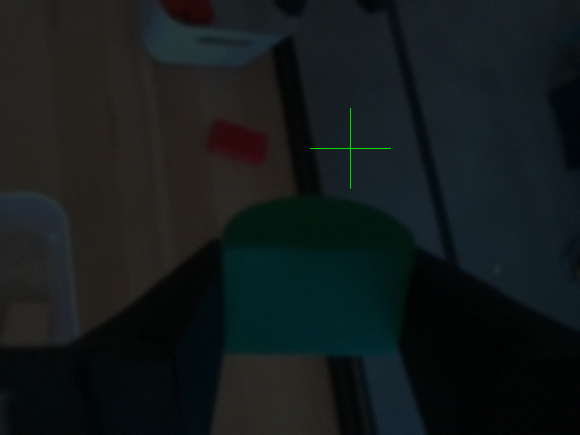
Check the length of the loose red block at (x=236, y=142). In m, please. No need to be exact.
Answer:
0.07 m
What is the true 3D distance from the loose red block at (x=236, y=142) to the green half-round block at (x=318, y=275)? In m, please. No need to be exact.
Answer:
0.37 m
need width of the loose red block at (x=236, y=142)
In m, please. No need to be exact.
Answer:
0.04 m
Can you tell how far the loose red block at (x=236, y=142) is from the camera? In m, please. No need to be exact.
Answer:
0.45 m
